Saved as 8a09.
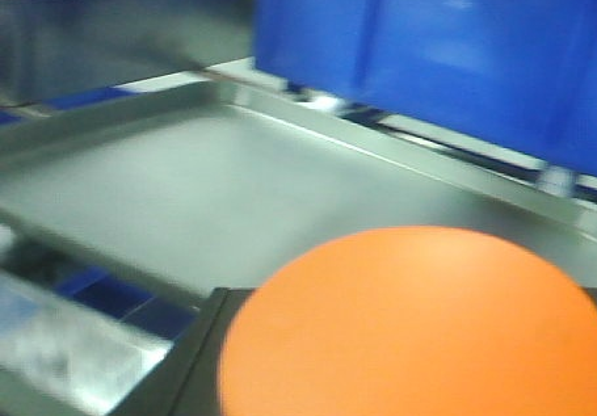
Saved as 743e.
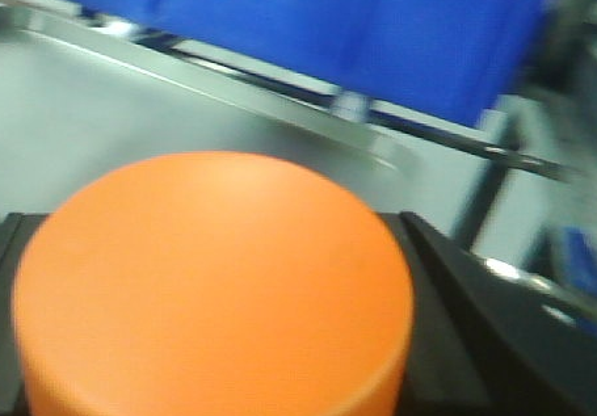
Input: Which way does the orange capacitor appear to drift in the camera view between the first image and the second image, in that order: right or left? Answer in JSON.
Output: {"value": "left"}
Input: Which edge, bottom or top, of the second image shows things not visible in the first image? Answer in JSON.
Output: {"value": "bottom"}
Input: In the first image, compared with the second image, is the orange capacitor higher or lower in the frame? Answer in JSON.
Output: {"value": "lower"}
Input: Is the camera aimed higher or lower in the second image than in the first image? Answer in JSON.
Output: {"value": "lower"}
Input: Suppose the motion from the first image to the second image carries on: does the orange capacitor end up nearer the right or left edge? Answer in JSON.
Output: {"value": "left"}
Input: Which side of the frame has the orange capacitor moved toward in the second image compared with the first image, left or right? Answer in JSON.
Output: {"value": "left"}
